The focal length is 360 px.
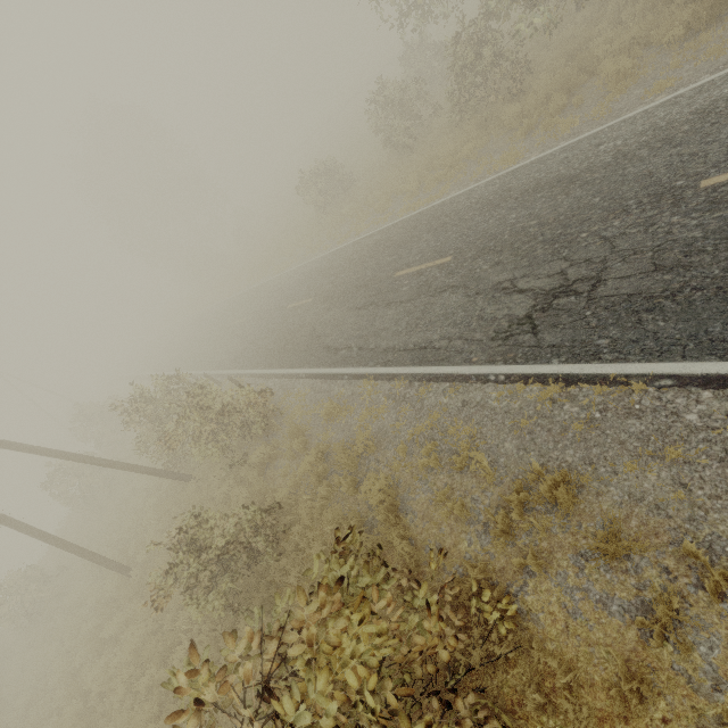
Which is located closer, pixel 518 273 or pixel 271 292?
pixel 518 273

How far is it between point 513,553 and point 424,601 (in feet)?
6.84

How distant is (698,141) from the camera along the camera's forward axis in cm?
676

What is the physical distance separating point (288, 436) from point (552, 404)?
7592 mm

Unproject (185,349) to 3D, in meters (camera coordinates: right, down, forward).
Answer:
(-14.09, -1.13, 28.81)

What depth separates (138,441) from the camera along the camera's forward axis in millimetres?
13602

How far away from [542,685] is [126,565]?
13.7 m

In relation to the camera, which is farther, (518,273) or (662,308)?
(518,273)

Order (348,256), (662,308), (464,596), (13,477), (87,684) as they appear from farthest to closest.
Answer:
(13,477)
(348,256)
(87,684)
(662,308)
(464,596)

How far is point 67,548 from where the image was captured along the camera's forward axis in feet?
37.9

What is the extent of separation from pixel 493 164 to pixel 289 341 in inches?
387

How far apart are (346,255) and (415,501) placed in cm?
1224

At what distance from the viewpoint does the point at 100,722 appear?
9.27 metres

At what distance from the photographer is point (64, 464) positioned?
19.9 meters

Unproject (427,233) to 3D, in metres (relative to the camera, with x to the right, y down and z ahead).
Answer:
(2.10, -4.34, 12.12)

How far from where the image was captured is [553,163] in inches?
379

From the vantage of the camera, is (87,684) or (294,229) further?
(294,229)

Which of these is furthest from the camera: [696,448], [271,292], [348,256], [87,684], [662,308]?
[271,292]

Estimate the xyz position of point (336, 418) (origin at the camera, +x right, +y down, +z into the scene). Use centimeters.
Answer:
(-76, 148, 994)

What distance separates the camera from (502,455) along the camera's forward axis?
614 cm
